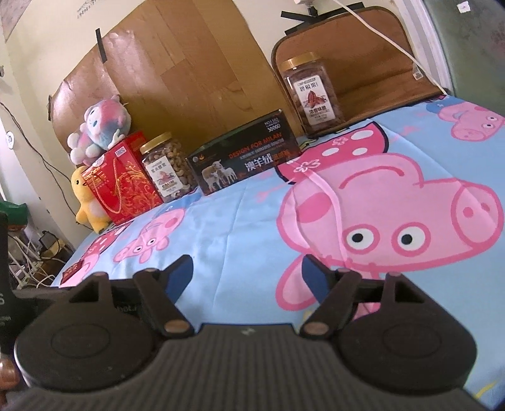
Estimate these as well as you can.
Judging from the image, the dark sheep-printed carton is about 19.6 cm long.
The real width of the dark sheep-printed carton is roughly 8.9 cm.
Between the dark sheep-printed carton and the cartoon-pig bedsheet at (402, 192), the greater distance from the camera belongs to the dark sheep-printed carton.
